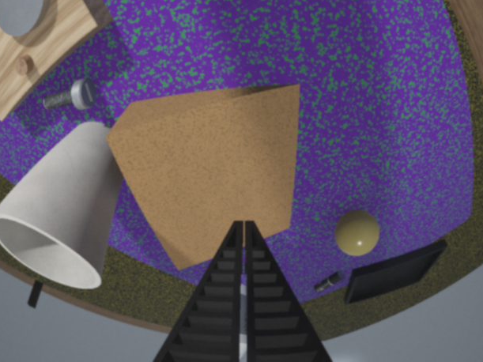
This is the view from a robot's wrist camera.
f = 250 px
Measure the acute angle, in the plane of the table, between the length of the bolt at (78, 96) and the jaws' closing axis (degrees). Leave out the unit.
2
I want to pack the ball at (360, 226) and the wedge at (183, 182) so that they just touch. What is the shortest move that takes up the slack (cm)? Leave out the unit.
4.3
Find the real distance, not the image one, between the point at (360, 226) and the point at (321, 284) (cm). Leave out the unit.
17.4
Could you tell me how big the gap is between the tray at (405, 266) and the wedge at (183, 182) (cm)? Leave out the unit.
16.0
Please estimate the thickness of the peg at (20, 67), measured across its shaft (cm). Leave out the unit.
1.1
